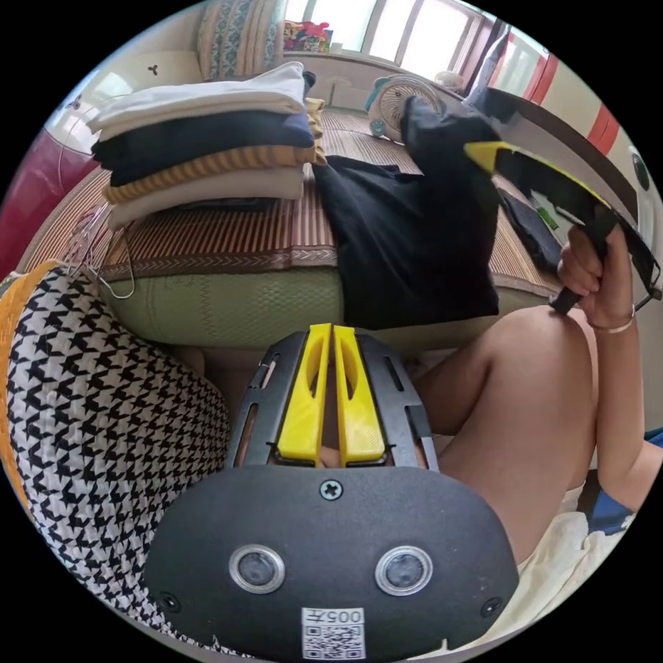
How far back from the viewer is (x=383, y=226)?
28.0cm

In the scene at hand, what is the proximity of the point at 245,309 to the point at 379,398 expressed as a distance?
21.6 centimetres

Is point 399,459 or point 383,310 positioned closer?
point 399,459

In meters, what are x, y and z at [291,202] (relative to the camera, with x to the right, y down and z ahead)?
(-0.066, -0.212, 0.287)

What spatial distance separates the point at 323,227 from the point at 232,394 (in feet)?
1.77

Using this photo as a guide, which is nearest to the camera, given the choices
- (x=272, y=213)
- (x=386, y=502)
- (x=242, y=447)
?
(x=386, y=502)

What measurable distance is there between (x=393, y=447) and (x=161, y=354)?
36.4 cm

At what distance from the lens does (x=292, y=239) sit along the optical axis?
0.26 meters

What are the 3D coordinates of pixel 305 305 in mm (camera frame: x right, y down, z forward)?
(-33, -33, 253)

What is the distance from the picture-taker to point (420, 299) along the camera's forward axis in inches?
10.55

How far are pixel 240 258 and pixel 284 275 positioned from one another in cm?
6.7

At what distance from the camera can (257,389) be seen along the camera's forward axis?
80 millimetres

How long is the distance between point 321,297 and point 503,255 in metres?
0.45

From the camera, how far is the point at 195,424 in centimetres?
32.6

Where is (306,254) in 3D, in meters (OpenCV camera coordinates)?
(-0.033, -0.100, 0.248)

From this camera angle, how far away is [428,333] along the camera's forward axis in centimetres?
32.3

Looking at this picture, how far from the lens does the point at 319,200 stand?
0.29m

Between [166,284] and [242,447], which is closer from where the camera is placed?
[242,447]

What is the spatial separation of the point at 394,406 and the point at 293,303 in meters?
0.20

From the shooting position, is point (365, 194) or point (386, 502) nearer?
point (386, 502)

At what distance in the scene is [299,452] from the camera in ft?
0.20

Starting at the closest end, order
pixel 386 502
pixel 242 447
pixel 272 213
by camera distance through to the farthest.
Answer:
1. pixel 386 502
2. pixel 242 447
3. pixel 272 213

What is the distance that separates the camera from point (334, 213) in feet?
0.87
